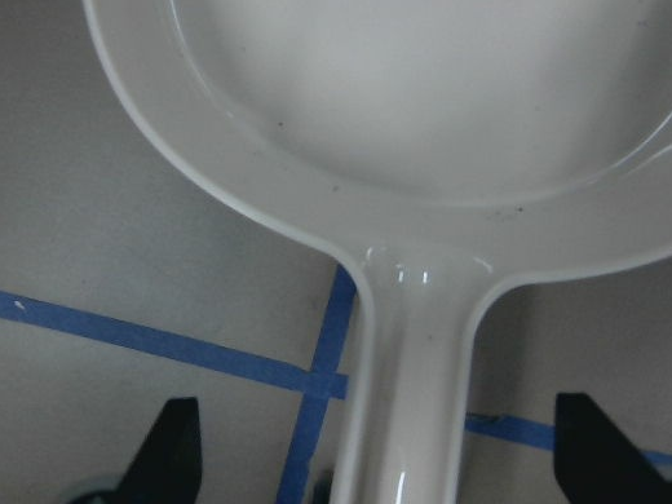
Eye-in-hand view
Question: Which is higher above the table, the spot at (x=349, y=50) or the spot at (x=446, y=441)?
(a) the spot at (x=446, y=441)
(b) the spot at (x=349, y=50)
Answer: a

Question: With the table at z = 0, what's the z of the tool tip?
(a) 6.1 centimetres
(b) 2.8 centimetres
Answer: a

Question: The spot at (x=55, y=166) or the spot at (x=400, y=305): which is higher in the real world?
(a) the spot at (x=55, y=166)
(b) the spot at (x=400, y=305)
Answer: b

